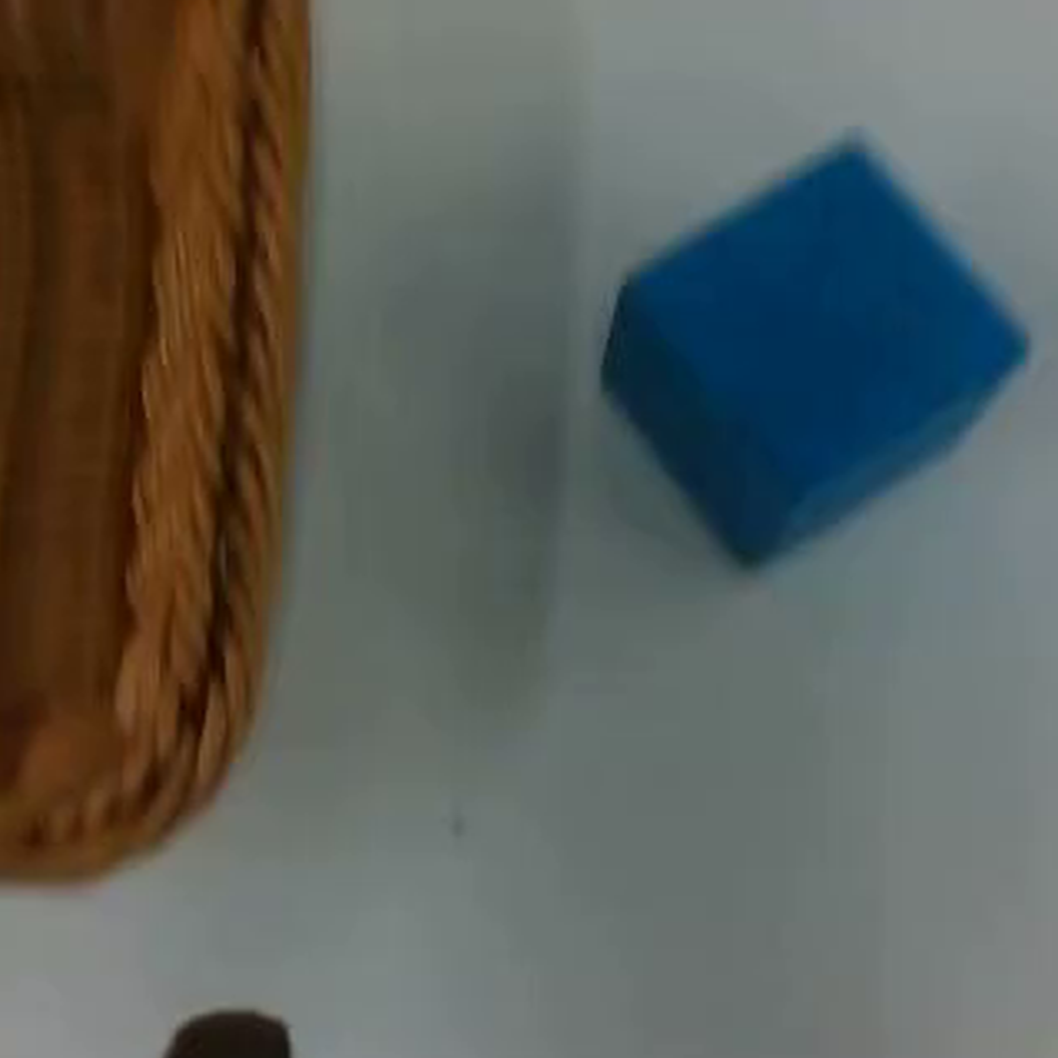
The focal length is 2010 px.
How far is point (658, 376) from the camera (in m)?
0.357
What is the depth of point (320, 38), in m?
0.413
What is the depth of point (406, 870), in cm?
36.4
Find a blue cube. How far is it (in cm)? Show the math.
Position in the image: (817, 349)
Edges: (659, 459), (948, 242)
Size in the image = sqrt((948 - 659)^2 + (459 - 242)^2) = 361 px
Real size: about 6.4 cm
Distance from the camera = focal length * real size / size in the image = 2010 * 6.4 / 361 = 35.6 cm
